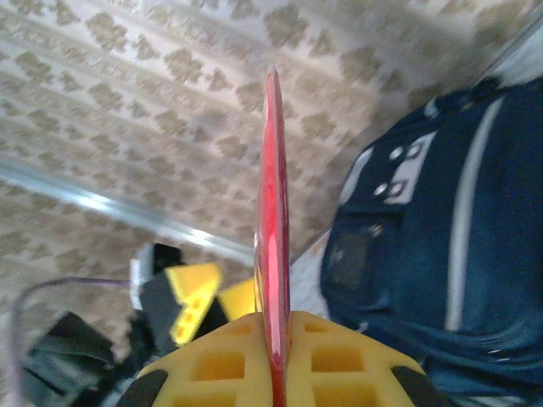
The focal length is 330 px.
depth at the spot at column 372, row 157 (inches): 21.2
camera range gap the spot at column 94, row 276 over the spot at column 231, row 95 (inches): 8.0
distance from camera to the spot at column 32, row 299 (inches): 29.4
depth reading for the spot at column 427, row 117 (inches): 19.0
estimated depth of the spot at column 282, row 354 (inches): 2.6
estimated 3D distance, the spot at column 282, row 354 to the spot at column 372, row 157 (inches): 20.0
